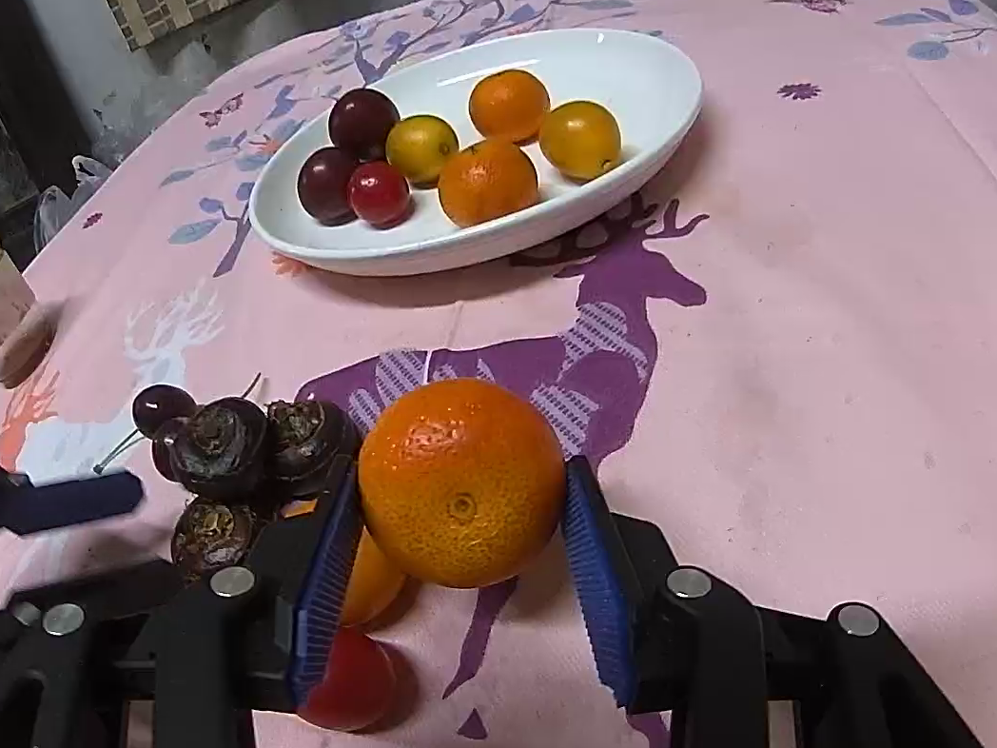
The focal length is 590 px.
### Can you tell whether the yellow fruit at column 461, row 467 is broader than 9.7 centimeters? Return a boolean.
false

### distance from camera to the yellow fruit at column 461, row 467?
10.3 centimeters

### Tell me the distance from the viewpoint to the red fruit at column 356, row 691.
12.0 centimeters

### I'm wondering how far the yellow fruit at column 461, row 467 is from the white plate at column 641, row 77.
29.2 centimeters

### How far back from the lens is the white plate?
31.4 centimeters

